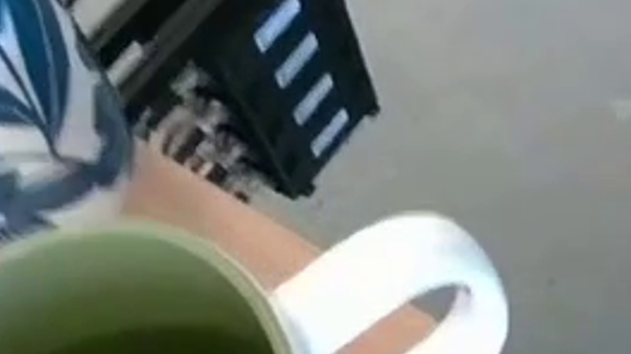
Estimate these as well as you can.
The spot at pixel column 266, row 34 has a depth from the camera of 0.6 m.
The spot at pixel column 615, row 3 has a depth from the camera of 1.6 m.
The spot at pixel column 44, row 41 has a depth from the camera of 0.2 m.
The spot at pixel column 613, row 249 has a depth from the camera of 1.3 m.
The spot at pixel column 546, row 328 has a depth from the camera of 1.2 m.
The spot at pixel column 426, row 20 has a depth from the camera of 1.7 m.
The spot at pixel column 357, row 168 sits 1.5 m from the camera.
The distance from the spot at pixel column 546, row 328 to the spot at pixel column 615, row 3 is 0.7 m.
